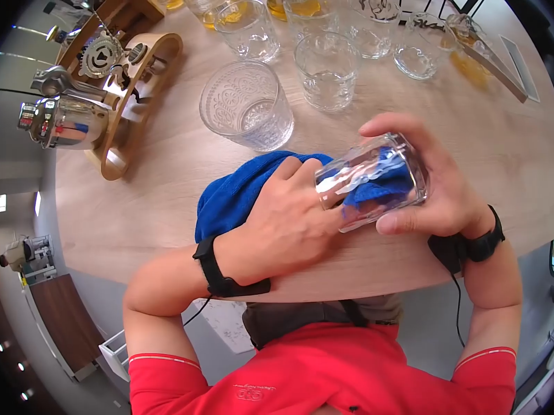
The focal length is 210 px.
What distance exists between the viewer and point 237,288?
0.217m

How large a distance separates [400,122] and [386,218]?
0.077m

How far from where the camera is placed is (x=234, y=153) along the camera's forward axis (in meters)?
0.275

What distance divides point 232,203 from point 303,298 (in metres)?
0.161

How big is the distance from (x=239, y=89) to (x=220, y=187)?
11.5 cm

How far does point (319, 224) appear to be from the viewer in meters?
0.185

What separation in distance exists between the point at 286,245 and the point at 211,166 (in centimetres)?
16.3

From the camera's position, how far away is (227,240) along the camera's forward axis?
8.54 inches

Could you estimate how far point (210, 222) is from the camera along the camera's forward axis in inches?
9.49

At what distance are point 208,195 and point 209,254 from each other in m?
0.072

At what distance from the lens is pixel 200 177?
28.6 cm

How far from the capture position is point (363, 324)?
1.114ft

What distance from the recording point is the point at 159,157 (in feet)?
0.981

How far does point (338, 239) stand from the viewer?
0.830 ft

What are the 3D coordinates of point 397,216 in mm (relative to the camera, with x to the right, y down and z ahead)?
(95, 7, 150)

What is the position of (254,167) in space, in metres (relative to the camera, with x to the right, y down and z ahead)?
(-0.025, -0.044, 0.231)

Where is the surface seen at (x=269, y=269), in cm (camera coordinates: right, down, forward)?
(-0.8, 6.2, 20.6)

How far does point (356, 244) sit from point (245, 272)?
0.140 metres
